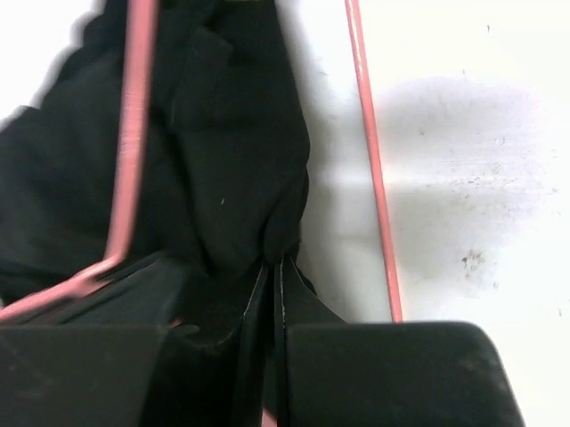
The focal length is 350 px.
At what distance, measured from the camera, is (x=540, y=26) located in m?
0.10

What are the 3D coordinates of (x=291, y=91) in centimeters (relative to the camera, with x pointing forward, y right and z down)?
(14.8, 0.2, -5.1)

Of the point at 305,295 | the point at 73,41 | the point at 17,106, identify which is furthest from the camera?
the point at 17,106

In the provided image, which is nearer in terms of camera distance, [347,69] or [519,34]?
[519,34]

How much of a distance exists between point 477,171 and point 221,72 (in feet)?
0.35

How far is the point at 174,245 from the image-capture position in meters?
0.17

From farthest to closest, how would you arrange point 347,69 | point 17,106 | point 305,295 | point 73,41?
point 17,106
point 73,41
point 347,69
point 305,295

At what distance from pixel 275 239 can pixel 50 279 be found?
0.14 meters

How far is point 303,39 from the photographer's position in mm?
146

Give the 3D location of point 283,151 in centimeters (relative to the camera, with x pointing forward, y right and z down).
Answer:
(14.8, -0.1, -2.5)

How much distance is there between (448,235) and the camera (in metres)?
0.14

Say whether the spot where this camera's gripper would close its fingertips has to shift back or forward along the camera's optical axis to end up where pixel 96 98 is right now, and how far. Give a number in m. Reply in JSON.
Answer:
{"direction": "forward", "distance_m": 0.030}

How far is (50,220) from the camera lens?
19.2cm

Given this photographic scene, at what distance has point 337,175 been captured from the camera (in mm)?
157

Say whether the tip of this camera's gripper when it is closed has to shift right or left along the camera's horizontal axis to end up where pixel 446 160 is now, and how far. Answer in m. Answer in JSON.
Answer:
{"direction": "right", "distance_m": 0.064}

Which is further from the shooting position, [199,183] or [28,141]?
[28,141]

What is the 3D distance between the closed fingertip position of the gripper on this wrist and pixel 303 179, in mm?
35

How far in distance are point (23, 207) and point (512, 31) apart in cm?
23.7

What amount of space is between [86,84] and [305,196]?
0.13 meters

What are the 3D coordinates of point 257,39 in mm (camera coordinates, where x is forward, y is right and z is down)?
(146, -12, -71)

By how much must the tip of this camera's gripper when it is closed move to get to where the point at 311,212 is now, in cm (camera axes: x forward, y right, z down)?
(2.3, 1.7, -1.9)

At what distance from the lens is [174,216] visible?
168 millimetres

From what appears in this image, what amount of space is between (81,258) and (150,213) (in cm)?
5.9

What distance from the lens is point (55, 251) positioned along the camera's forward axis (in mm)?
193

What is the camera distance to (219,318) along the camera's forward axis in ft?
0.26

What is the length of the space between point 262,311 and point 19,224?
0.587ft
